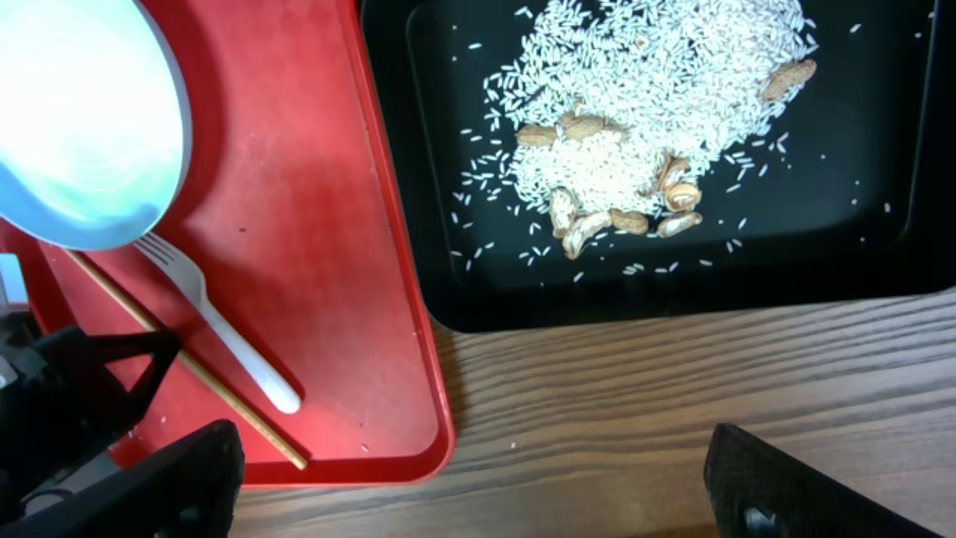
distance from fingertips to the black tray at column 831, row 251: 26 centimetres.
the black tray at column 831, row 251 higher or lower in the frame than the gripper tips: Higher.
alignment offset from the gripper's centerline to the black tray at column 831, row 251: Right 19 centimetres / down 3 centimetres.
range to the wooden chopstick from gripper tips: 36 centimetres.
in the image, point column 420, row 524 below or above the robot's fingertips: Below.
